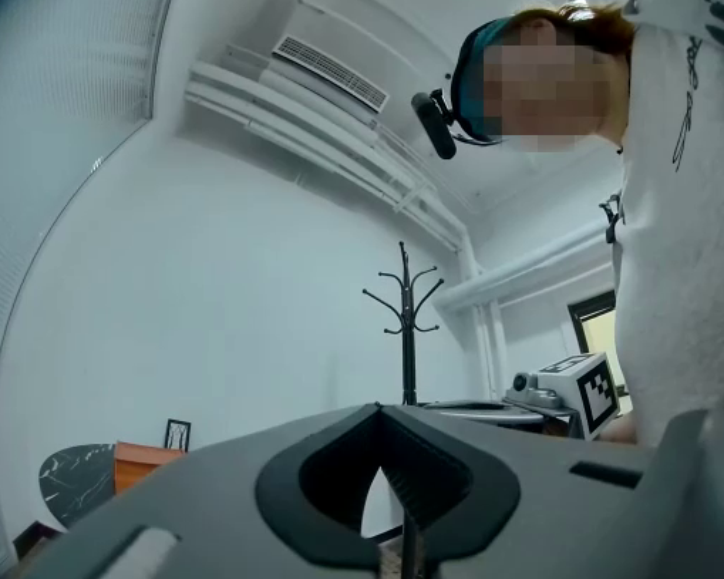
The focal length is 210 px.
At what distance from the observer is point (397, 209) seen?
6.507 ft

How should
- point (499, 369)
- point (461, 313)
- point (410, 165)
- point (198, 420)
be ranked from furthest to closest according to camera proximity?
1. point (461, 313)
2. point (410, 165)
3. point (499, 369)
4. point (198, 420)

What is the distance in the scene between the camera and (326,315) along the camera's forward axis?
4.758 feet

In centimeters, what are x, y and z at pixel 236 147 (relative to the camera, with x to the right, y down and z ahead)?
(-107.7, -120.9, 154.3)

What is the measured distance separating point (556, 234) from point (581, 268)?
40.8 centimetres

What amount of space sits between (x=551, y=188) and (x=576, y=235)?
41.30 inches

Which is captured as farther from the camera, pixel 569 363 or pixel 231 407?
pixel 231 407

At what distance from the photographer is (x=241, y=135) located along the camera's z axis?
1604 millimetres

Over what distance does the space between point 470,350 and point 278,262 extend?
209.8 cm

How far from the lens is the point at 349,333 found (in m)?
1.489

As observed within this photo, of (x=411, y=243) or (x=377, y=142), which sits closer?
(x=377, y=142)

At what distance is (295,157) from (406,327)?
191.4 centimetres

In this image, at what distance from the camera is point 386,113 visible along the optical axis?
170.3 cm

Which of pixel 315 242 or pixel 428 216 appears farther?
pixel 428 216

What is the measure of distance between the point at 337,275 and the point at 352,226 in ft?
1.796

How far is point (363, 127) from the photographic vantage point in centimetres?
146.3

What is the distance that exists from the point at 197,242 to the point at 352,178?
50.36 inches

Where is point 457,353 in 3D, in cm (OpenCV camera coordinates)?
(100.6, 67.8, 207.3)

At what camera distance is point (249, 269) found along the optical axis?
127.9 centimetres

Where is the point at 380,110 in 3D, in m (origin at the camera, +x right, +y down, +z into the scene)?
(0.108, -1.339, 1.350)

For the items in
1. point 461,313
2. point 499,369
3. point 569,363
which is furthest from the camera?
point 461,313

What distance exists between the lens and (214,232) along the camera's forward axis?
123.0 centimetres

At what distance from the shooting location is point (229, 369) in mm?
1011
